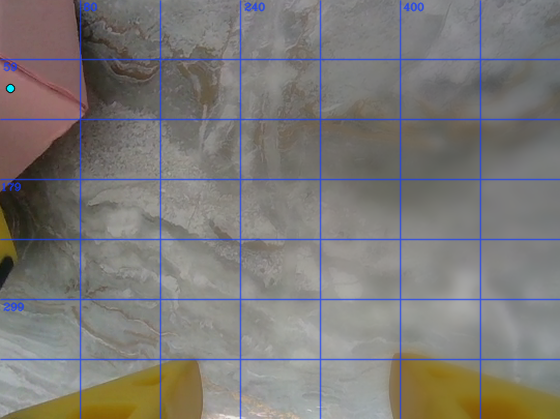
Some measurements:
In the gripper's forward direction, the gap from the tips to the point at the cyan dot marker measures four inches.
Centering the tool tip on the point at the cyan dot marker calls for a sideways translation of five inches to the left.
